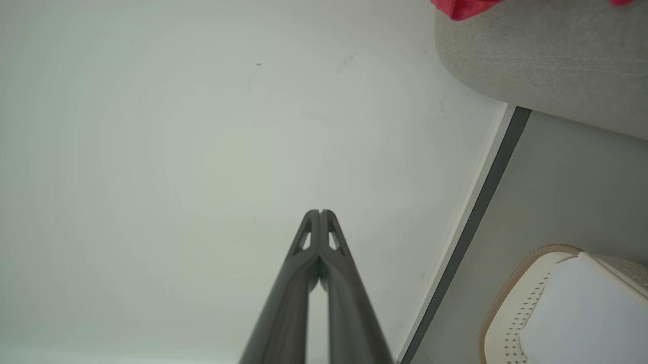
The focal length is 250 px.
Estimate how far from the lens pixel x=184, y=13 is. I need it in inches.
About 16.6 in.
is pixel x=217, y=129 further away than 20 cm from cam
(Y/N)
Y
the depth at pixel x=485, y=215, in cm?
About 66.7 cm.
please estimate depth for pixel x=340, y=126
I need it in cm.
Depth: 53.2 cm.
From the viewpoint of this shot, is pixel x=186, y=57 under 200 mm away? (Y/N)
N
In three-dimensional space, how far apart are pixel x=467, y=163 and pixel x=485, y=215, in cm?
Close to 18.4 cm.
